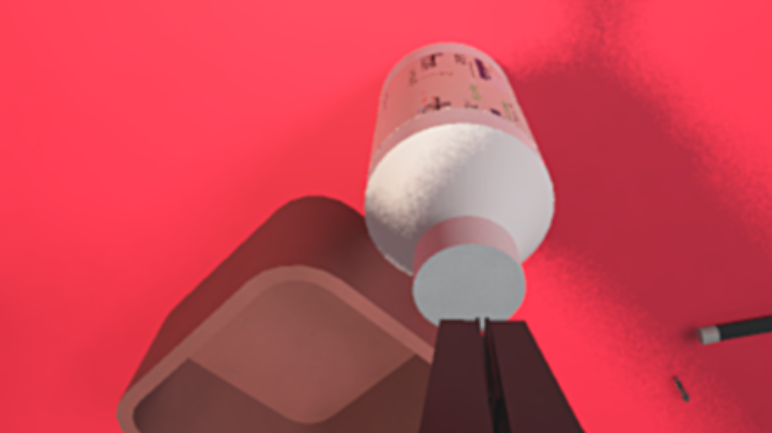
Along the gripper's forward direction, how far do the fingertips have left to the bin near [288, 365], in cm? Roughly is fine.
16 cm.
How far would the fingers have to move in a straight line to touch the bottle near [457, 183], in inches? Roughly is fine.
2 in.
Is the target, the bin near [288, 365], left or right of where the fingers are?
Left.
